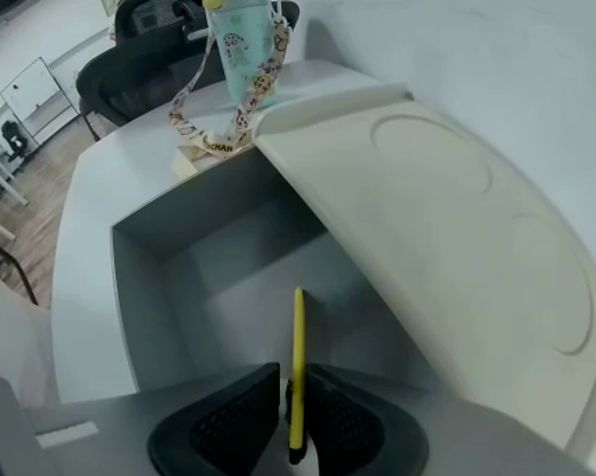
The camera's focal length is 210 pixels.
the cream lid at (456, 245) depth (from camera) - 79 mm
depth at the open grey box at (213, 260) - 151 mm
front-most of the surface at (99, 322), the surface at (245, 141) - the surface at (99, 322)
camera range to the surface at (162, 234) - 132 mm
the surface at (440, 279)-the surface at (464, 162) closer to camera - the surface at (440, 279)
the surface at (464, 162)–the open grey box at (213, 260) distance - 182 mm
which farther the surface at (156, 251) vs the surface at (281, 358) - the surface at (156, 251)
